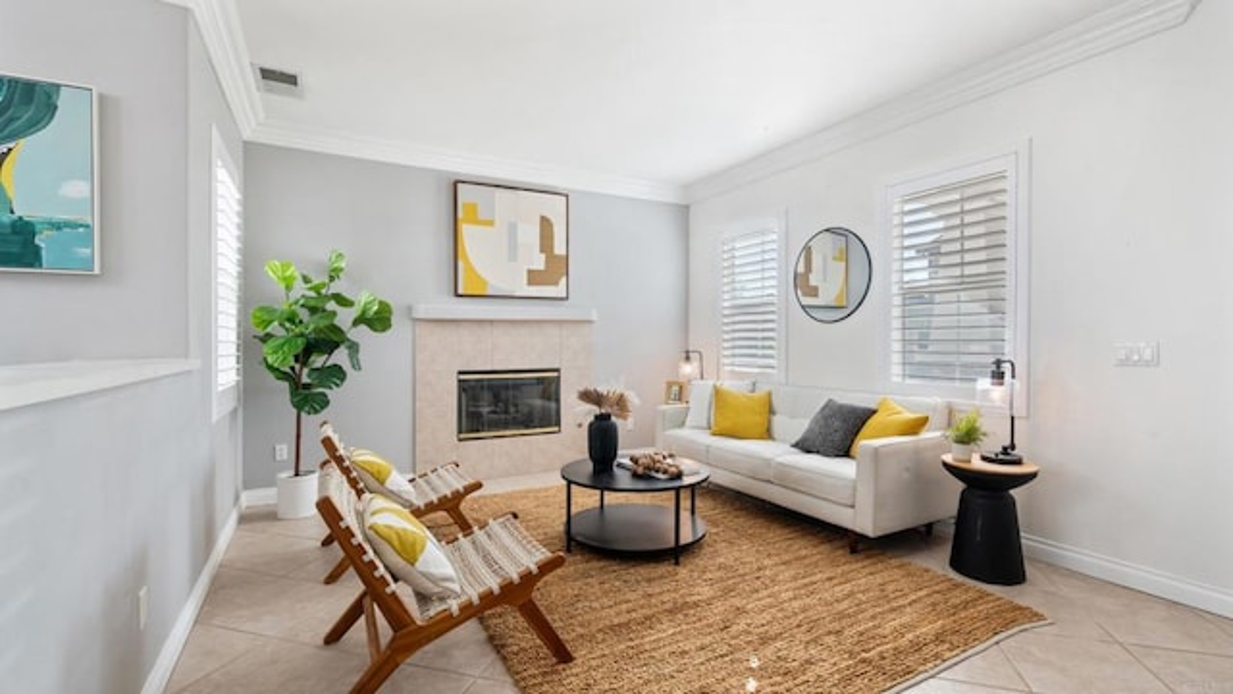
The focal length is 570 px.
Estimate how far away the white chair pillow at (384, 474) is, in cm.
303.1
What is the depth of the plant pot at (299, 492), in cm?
397.1
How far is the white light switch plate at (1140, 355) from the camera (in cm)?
284.4
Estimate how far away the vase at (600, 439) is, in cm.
348.2
